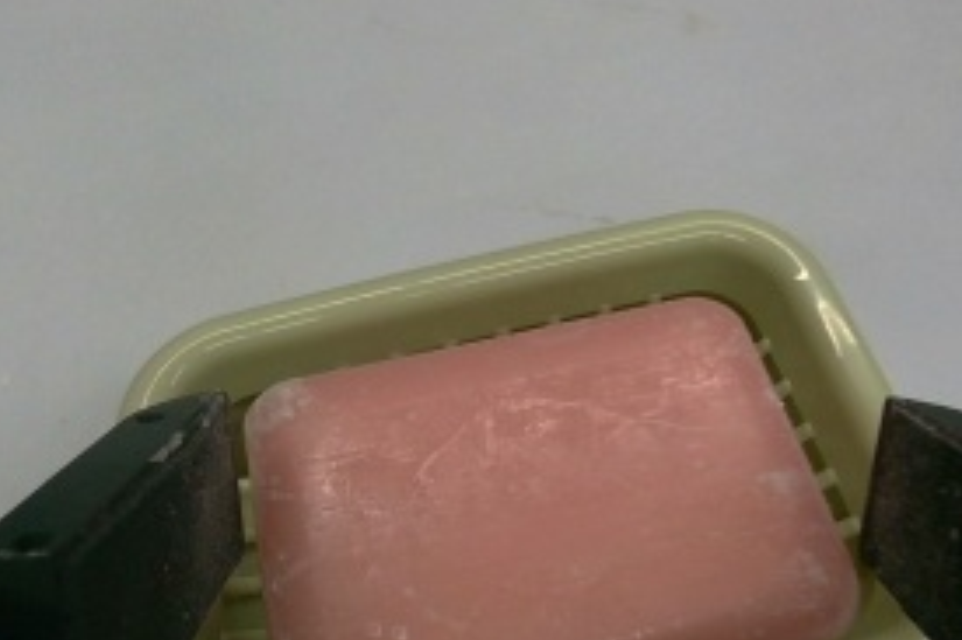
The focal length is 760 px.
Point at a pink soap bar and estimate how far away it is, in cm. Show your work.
Position in the image: (550, 543)
Edges: (269, 589), (800, 449)
Span in the image = sqrt((800 - 269)^2 + (589 - 449)^2) = 549 px
True span: about 7.4 cm
Distance from the camera = focal length * true span / span in the image = 760 * 7.4 / 549 = 10.2 cm
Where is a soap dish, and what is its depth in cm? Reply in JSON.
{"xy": [715, 257], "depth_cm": 13.7}
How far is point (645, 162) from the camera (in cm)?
18.4
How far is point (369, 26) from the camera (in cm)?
20.4
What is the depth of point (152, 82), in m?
0.196
